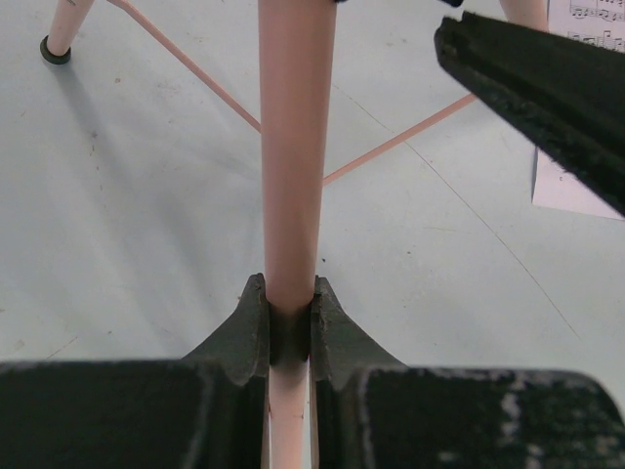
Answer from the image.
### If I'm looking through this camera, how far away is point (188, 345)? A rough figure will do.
Roughly 29 centimetres

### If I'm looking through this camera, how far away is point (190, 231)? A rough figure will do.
Roughly 30 centimetres

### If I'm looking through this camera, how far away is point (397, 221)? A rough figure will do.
Roughly 31 centimetres

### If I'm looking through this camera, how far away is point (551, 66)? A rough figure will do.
Roughly 6 centimetres

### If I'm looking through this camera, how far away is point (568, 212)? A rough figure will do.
Roughly 32 centimetres

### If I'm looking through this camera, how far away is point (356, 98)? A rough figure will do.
Roughly 32 centimetres

